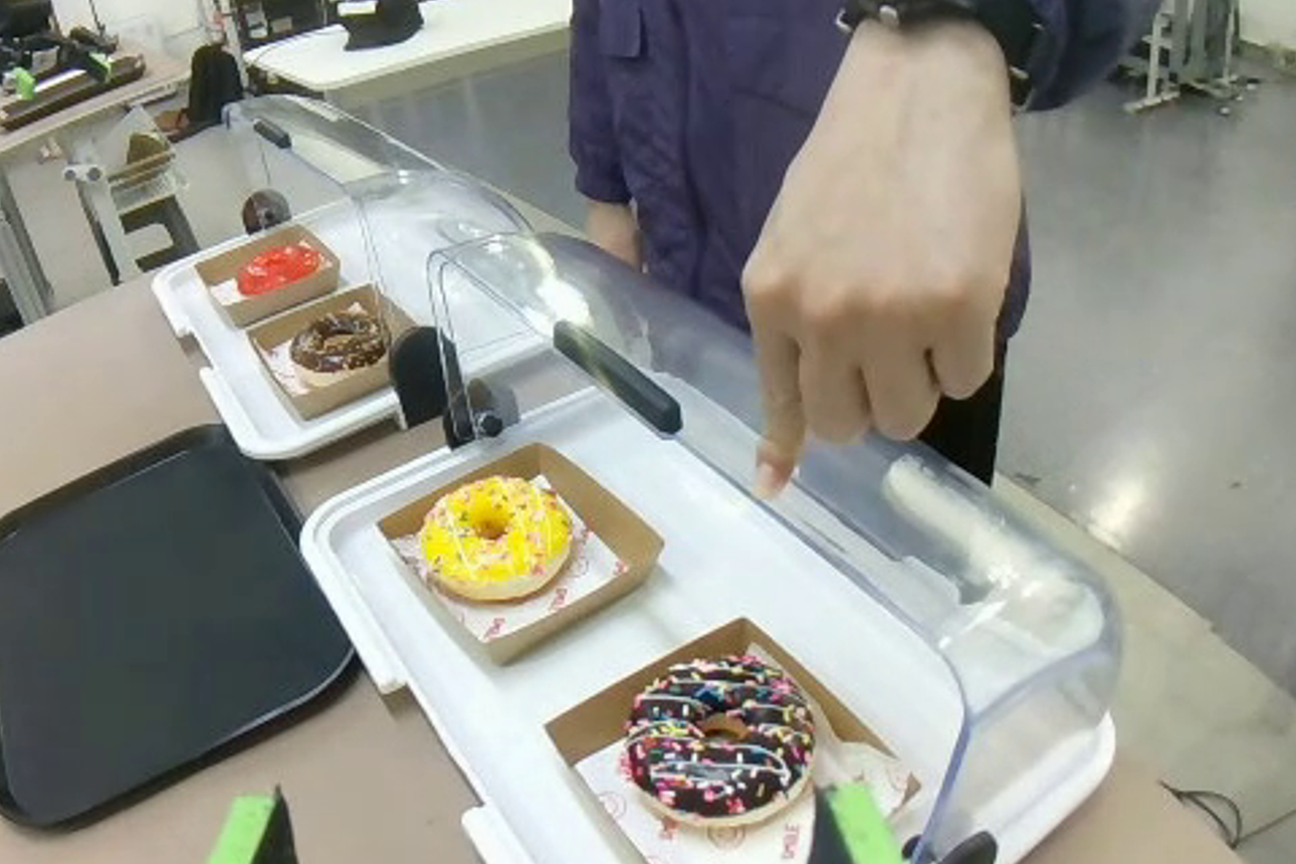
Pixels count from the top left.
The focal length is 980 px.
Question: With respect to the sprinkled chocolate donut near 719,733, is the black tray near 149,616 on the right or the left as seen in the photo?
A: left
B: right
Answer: A: left

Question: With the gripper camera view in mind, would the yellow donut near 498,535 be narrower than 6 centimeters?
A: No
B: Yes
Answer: A: No

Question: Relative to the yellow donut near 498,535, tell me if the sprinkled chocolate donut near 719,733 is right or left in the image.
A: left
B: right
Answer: B: right

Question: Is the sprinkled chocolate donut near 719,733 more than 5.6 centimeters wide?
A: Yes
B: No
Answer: A: Yes

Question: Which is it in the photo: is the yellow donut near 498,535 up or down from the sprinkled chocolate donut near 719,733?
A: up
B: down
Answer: A: up

